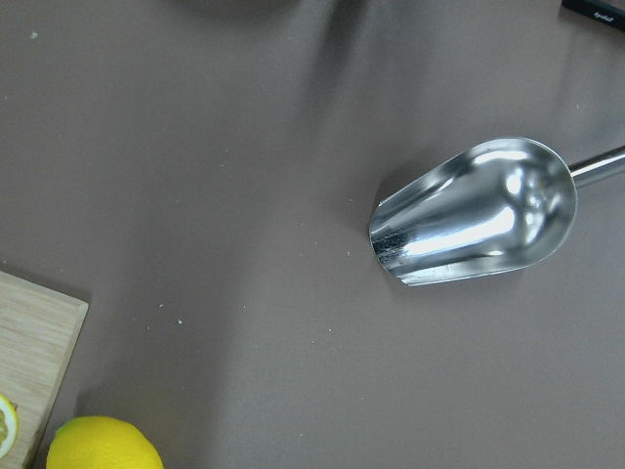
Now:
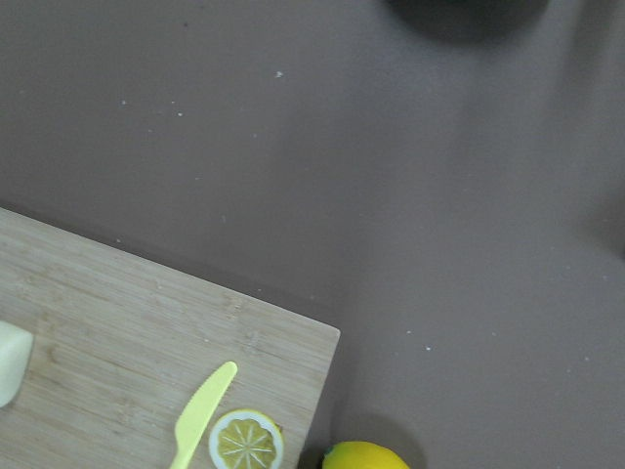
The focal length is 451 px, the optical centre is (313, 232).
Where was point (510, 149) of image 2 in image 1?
[264, 127]
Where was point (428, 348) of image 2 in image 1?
[180, 321]
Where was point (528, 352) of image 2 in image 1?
[276, 324]
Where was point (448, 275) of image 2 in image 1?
[202, 248]
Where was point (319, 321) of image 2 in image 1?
[65, 294]
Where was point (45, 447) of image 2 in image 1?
out of view
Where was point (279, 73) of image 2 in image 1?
[35, 34]
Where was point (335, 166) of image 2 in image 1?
[91, 135]
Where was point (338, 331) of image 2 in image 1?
[83, 304]
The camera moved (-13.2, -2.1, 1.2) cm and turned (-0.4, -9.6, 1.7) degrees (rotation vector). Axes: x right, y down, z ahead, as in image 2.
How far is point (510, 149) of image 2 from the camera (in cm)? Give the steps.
In image 1: (264, 127)
Lens distortion: small
With the camera's turn undone = (264, 127) rotated by (0.4, 9.6, -1.7) degrees = (337, 125)
Disparity in x = 337 - 510 = -173 px
Pixels from centre = 337 - 313 = 24 px
Depth = (focal length · move right - pixels from centre · move ahead) / disparity = (451 · (-13.2) - 24 · 1.2) / (-173) = (-5953.2 - 28.8) / (-173) = -5982 / (-173) = 34.6 cm
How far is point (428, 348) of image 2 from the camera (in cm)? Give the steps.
In image 1: (180, 321)
Lens distortion: small
With the camera's turn undone = (180, 321) rotated by (0.4, 9.6, -1.7) degrees = (262, 317)
Disparity in x = 262 - 428 = -166 px
Pixels from centre = 262 - 313 = -51 px
Depth = (focal length · move right - pixels from centre · move ahead) / disparity = (451 · (-13.2) - (-51) · 1.2) / (-166) = (-5953.2 - (-61.2)) / (-166) = -5892 / (-166) = 35.5 cm
